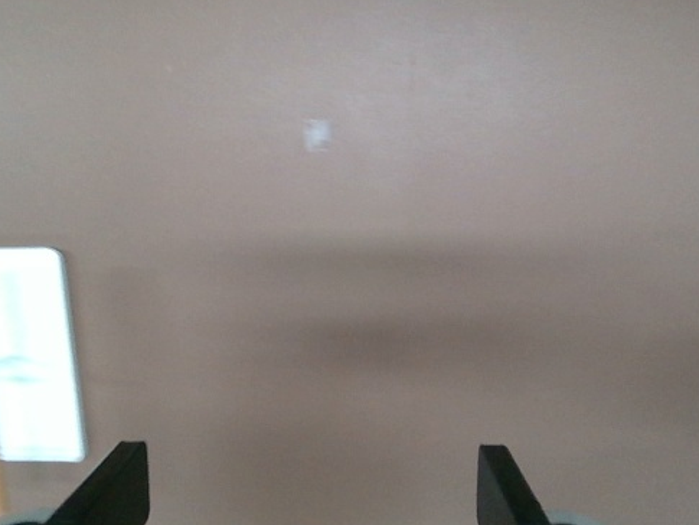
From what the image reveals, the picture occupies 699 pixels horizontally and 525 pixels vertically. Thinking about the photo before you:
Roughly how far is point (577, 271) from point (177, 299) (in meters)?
0.408

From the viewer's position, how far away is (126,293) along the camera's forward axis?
23.40 inches

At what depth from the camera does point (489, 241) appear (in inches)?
21.62

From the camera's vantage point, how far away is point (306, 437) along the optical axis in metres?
0.608

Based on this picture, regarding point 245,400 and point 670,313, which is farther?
point 245,400

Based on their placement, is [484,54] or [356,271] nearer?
[484,54]

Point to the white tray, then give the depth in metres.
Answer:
[22, 354], 0.616 metres

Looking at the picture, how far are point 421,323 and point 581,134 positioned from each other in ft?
0.784

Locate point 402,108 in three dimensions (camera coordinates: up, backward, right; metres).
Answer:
(0.147, -0.531, 0.051)

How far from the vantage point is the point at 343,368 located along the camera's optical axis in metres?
0.589

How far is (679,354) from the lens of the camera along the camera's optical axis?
1.818 ft

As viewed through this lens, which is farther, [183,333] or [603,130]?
[183,333]

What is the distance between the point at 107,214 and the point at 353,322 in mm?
280

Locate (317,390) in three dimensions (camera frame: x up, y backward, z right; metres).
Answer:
(-0.135, -0.596, -0.034)

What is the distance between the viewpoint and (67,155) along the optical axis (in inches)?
22.44

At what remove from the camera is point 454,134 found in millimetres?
532

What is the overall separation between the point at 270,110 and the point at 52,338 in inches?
13.58

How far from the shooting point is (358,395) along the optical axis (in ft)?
1.947
